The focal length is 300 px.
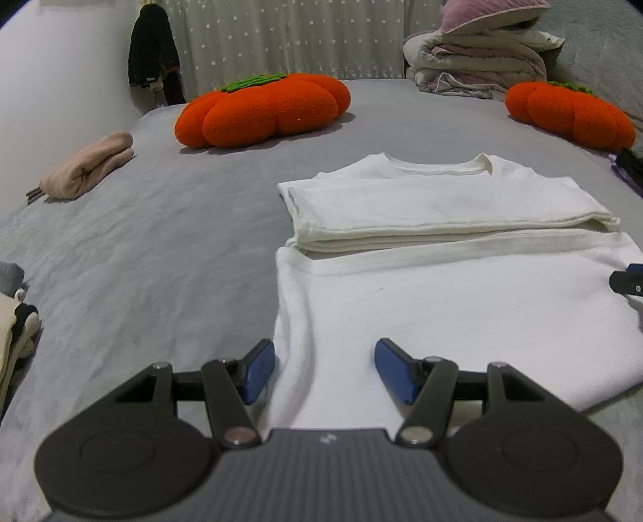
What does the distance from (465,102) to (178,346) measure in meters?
0.973

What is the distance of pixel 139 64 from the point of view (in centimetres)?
156.2

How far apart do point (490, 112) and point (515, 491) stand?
0.887m

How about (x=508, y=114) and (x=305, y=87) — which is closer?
(x=305, y=87)

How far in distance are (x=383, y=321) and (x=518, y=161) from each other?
0.391 m

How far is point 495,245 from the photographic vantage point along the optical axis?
20.8cm

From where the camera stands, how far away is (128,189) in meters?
0.419

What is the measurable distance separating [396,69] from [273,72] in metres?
1.006

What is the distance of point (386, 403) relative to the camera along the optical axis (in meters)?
0.136

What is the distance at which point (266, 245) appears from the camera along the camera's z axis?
0.251 meters

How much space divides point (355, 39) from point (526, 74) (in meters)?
1.657

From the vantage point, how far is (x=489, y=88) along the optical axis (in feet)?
2.617

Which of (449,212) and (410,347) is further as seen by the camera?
(449,212)

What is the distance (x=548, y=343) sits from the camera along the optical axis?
0.145 metres

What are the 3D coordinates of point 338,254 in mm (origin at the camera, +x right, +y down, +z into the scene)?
(7, -17, 219)

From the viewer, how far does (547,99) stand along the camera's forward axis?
448mm

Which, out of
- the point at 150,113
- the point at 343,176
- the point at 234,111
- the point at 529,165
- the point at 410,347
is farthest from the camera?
the point at 150,113

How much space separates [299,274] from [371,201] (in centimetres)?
10.4

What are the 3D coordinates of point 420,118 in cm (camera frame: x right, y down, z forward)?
(20.0, -34.5, 56.3)

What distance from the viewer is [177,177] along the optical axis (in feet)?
1.361

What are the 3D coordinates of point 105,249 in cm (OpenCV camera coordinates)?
(-26.3, -3.3, 28.1)

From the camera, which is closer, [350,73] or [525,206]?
[525,206]

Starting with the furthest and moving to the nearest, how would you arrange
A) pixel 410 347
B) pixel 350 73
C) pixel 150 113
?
pixel 350 73, pixel 150 113, pixel 410 347
